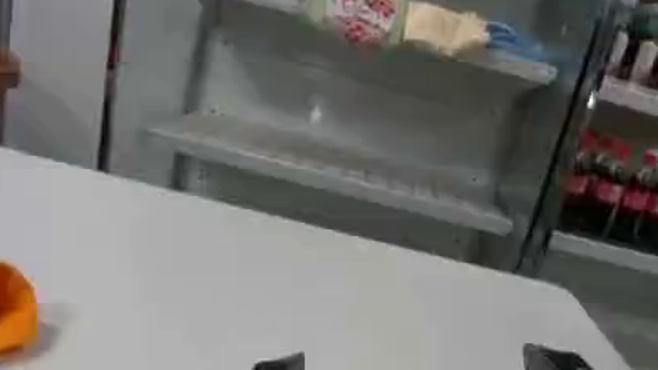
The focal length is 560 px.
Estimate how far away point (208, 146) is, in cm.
127.7
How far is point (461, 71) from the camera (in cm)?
157.0
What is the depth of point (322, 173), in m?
1.30
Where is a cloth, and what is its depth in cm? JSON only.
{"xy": [444, 30], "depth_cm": 121.2}
